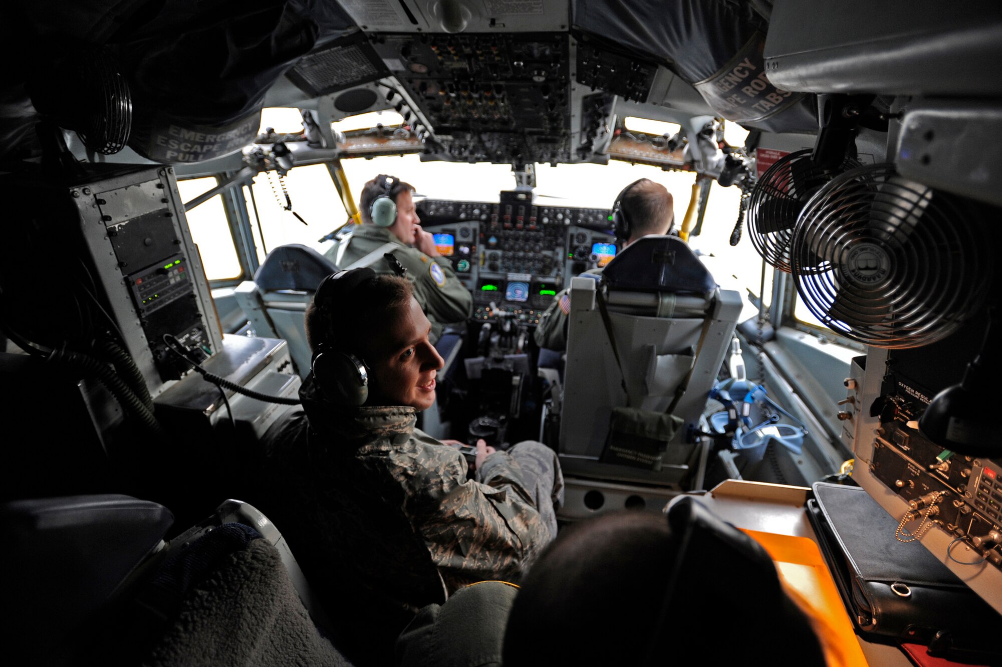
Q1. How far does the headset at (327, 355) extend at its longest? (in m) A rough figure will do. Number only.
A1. 0.2

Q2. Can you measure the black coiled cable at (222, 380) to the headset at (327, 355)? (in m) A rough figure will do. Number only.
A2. 0.4

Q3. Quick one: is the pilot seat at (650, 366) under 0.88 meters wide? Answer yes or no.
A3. yes

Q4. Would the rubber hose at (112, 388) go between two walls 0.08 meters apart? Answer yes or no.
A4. yes

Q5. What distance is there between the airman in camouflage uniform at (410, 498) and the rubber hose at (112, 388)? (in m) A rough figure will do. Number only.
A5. 0.7

